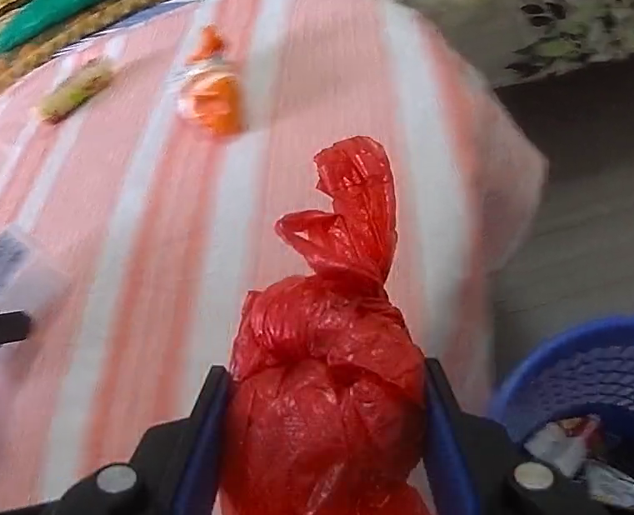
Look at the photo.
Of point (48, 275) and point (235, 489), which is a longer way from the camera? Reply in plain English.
Point (48, 275), by depth.

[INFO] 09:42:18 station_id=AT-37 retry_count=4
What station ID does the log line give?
AT-37

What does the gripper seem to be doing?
Gripping a tied red plastic bag

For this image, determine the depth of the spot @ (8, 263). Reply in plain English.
Around 26.6 cm.

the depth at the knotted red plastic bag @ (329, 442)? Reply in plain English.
Depth: 10.1 cm.

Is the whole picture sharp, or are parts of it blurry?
Parts of it are blurry, including the small items toward the top.

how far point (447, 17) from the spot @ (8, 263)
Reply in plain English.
Approximately 56.9 cm.

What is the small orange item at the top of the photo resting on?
A pink and white striped cloth

